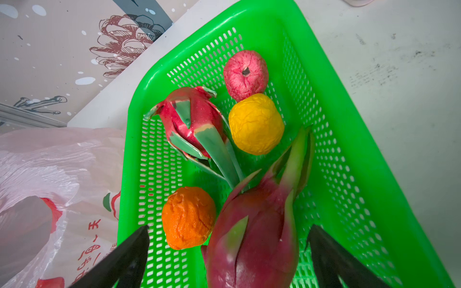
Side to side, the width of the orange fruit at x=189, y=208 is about 6.7 cm.
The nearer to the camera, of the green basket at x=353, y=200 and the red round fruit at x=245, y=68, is the green basket.
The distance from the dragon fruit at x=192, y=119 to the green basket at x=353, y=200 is 18.3 cm.
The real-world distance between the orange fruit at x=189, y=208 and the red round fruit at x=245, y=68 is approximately 17.9 cm.
